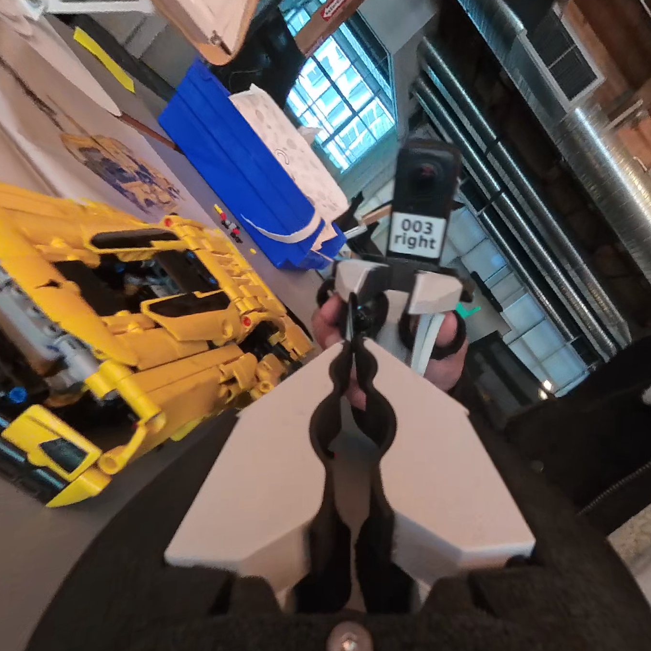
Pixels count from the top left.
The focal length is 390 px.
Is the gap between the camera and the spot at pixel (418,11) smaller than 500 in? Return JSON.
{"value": true}
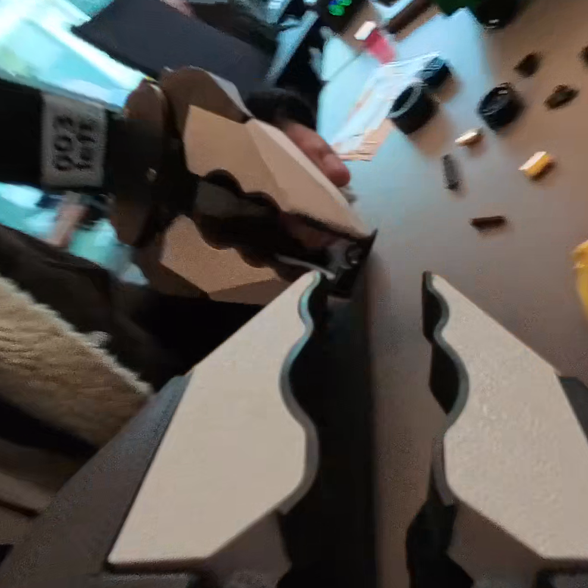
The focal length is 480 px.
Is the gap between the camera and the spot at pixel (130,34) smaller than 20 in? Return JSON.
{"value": false}
